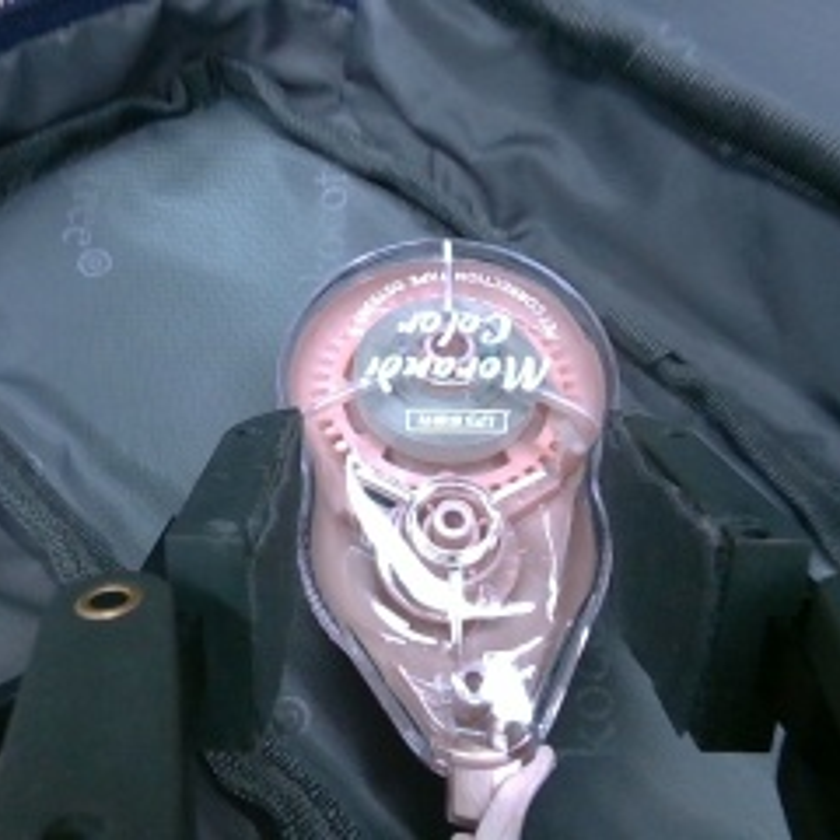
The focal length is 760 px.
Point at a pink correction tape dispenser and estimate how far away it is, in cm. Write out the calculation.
Position in the image: (446, 369)
Opposite edges: (446, 243), (446, 775)
Span in the image = 775 - 243 = 532 px
Physical span ≈ 6.8 cm
Depth = focal length · physical span / span in the image = 760 · 6.8 / 532 = 9.7 cm
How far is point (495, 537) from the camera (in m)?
0.089
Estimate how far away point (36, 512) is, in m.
0.122
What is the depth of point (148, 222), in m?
0.153
